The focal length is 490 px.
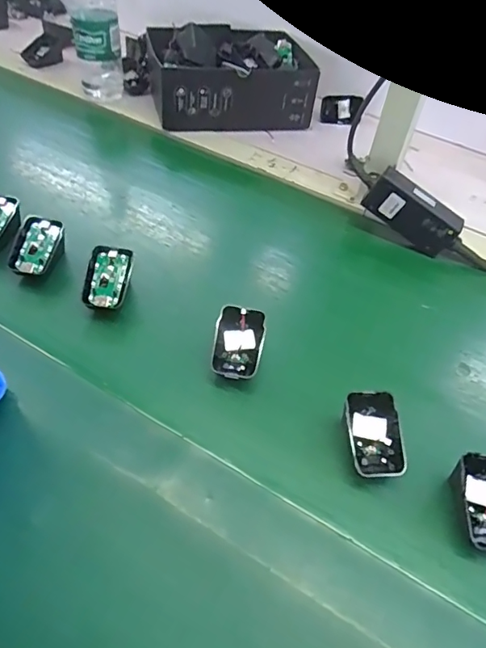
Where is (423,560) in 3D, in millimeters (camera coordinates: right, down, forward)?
(136, 178, 372)

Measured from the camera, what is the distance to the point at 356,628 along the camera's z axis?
328mm

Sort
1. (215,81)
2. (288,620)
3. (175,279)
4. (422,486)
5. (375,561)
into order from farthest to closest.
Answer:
(215,81) > (175,279) > (422,486) > (375,561) > (288,620)

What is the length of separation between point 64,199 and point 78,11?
11.88 inches

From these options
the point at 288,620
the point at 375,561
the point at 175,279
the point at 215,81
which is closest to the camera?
the point at 288,620

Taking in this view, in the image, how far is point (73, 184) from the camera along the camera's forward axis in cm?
65.8

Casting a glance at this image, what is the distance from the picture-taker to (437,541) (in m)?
0.382

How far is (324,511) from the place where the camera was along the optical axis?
393 millimetres

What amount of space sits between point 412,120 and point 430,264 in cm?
18.0

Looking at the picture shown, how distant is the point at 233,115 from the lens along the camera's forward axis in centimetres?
76.1

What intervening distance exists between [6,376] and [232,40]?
2.192 feet

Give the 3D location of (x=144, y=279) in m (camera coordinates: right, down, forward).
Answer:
(-0.110, -0.049, 0.549)

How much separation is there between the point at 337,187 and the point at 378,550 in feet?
1.577

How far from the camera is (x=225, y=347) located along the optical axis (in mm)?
466

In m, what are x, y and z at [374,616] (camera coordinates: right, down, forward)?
(0.090, 0.200, 0.337)

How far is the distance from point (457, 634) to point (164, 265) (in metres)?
0.434

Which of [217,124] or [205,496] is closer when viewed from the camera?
[205,496]

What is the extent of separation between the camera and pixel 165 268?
566 mm

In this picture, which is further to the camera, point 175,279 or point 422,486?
point 175,279

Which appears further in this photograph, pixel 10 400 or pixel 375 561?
pixel 10 400

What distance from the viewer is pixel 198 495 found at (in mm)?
378

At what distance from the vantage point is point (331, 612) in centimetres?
33.3

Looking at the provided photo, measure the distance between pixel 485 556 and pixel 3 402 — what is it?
40.1 cm
